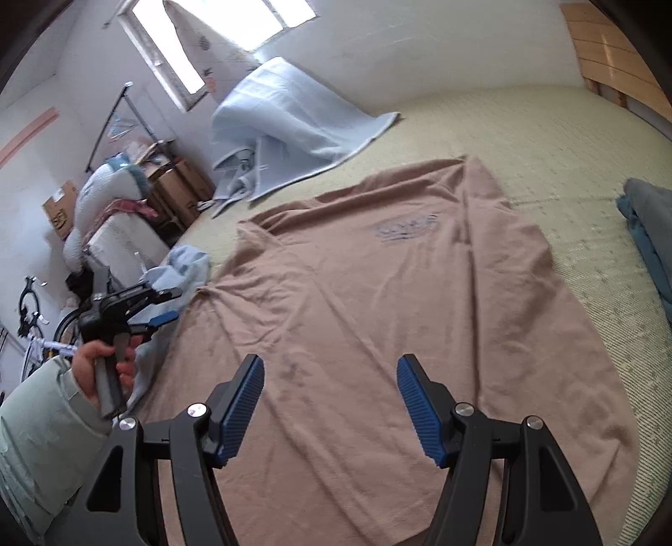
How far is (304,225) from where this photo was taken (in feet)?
1.49

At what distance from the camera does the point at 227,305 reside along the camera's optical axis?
40.6 cm

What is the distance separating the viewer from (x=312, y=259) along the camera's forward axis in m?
0.37

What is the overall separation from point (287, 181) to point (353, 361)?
614 millimetres

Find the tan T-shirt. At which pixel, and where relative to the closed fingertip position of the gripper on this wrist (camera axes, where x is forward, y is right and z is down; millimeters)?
(378, 315), offset (125, 46, -11)

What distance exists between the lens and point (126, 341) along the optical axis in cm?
29.4

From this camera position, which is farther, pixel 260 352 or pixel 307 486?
pixel 260 352

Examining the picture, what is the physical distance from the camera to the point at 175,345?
40.7cm

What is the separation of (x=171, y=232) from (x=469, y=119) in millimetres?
1572

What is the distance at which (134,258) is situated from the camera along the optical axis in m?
1.01

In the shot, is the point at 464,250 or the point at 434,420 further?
the point at 464,250

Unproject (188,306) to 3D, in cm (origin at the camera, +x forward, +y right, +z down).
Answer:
(44.0, -27.4, 3.2)

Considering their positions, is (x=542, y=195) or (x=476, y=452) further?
(x=542, y=195)

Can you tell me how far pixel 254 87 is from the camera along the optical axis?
720 millimetres

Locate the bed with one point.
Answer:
(546, 139)

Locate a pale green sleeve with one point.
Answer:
[38,433]

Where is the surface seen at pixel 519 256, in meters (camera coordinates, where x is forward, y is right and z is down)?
(0.191, 0.174, -0.031)

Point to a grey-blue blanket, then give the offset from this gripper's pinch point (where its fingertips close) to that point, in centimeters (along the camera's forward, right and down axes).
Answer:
(294, 122), offset (54.5, -11.6, -55.8)

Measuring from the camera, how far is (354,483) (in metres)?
0.16

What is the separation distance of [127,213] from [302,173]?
0.98m

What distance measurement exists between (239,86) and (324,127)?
1.531 ft
